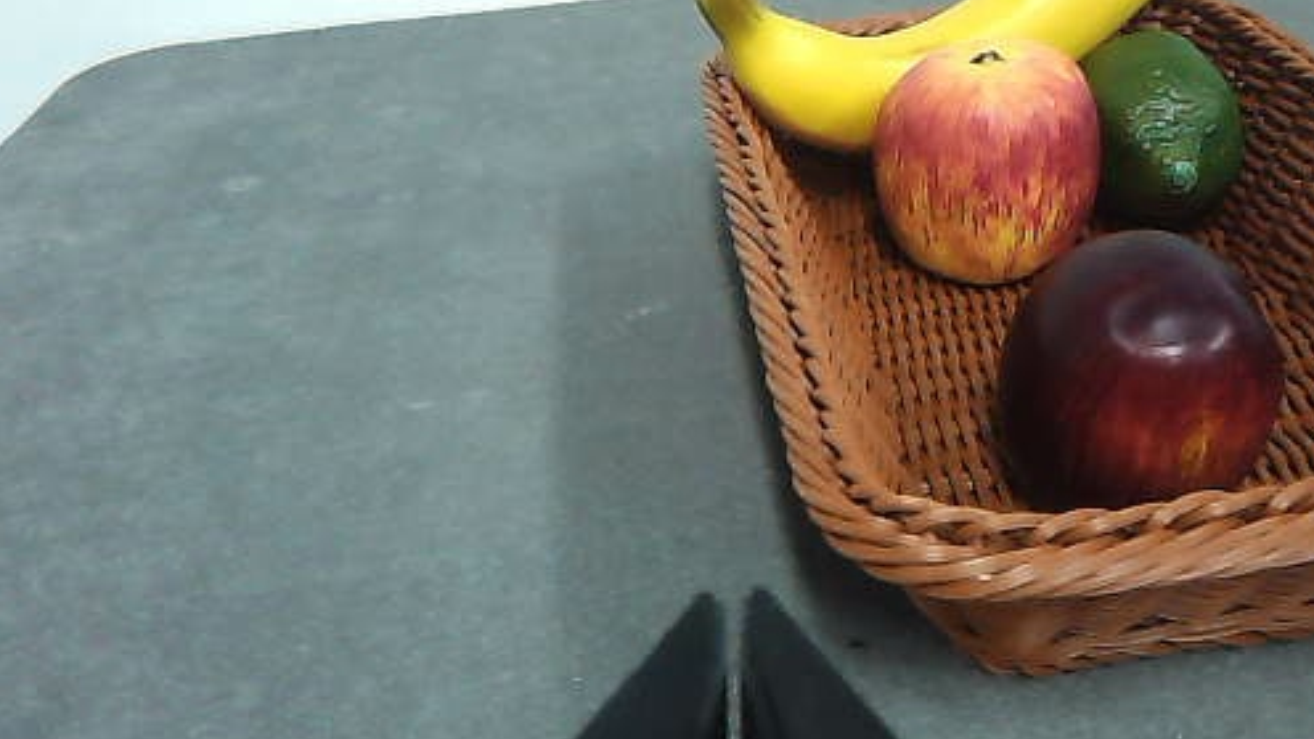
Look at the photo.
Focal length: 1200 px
**Measuring x from the photo's centre, increasing to the left, is the apple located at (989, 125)'s horizontal error positive or negative?
1) positive
2) negative**
2) negative

**Would the apple have to move leftward in the picture to reach its centre?
1) no
2) yes**
2) yes

**If my eyes are on the green fruit located at (1166, 99) and I'm where the camera is, should I glance left or right to spot the banana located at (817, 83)?
1) right
2) left**
2) left

**Starting from the middle of the photo, should the arm slide left or right to touch the green fruit located at (1166, 99)?
1) right
2) left**
1) right

